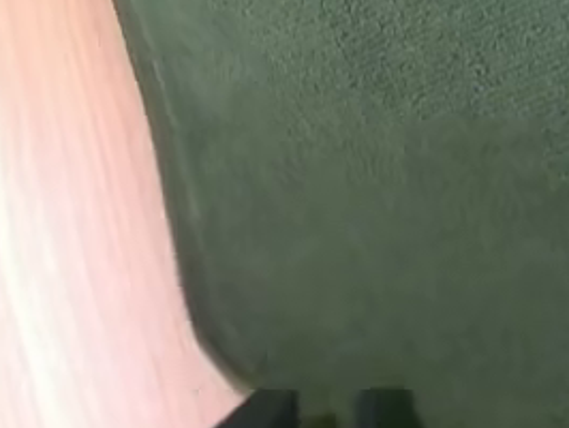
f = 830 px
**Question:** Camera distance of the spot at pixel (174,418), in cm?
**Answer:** It's 25.6 cm away.

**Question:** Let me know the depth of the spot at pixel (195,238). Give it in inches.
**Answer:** About 9.9 in.

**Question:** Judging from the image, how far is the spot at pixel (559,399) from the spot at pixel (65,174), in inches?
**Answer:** Approximately 6.5 in.

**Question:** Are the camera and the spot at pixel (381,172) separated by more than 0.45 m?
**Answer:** No.

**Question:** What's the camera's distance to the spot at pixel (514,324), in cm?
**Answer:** It's roughly 21.2 cm from the lens.

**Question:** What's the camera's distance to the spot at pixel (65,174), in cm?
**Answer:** The depth is 27.2 cm.

